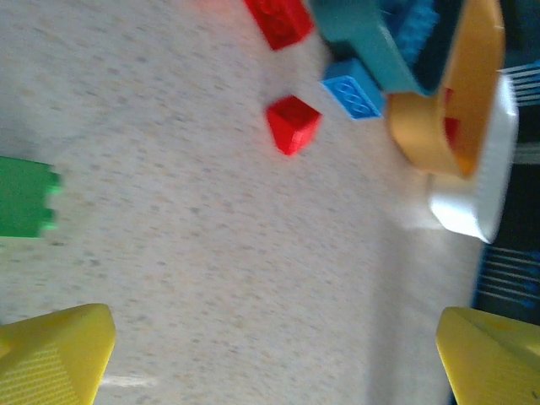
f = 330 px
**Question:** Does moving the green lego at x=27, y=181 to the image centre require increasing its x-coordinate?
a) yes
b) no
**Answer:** a

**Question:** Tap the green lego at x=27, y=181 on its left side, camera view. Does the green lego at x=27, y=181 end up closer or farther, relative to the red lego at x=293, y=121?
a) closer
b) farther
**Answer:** a

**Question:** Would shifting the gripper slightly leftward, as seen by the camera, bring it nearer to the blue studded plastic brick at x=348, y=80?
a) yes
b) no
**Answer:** b

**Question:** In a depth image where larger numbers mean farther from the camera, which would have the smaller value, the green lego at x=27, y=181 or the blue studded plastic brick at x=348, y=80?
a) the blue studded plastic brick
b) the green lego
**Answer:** b

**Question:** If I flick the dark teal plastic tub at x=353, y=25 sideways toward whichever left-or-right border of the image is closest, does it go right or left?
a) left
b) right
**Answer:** b

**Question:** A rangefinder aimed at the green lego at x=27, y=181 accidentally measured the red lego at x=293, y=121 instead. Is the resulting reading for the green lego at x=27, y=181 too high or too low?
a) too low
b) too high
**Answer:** b

